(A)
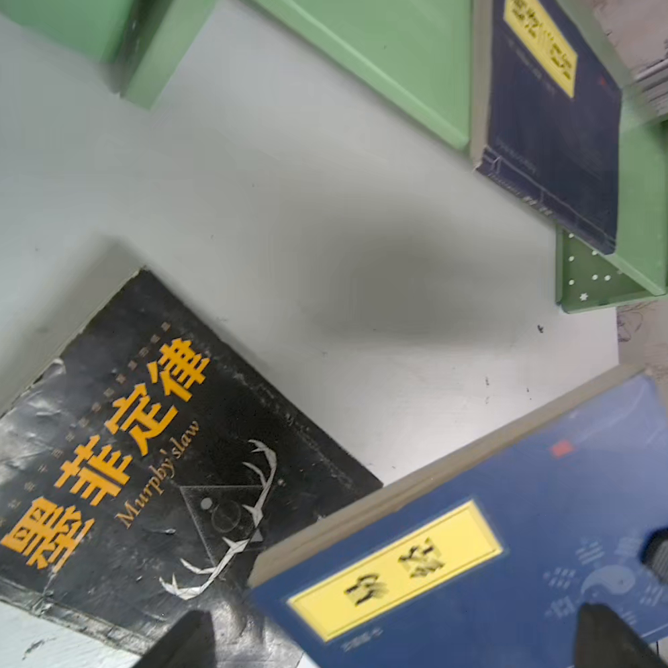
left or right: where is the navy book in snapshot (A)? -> Right.
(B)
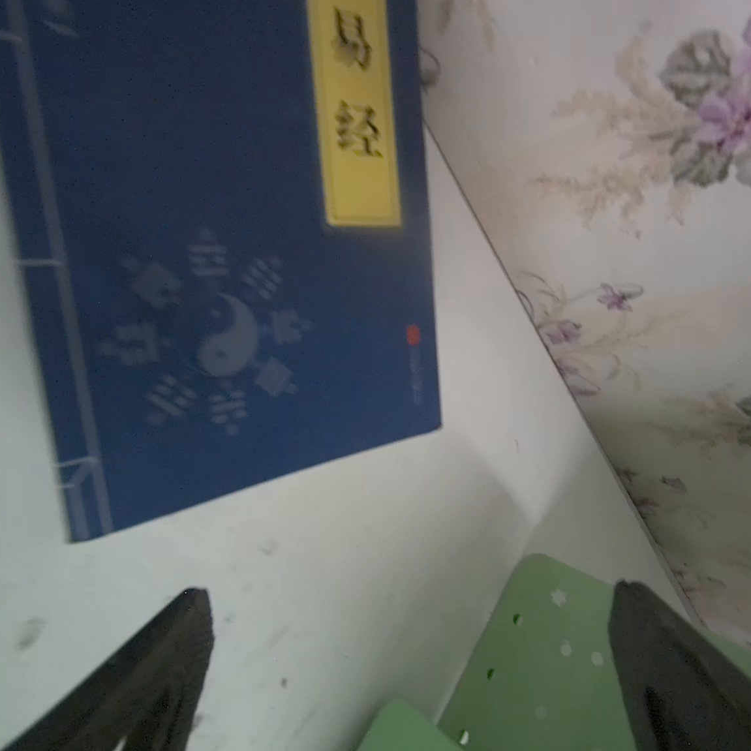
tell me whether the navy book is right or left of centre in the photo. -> Left.
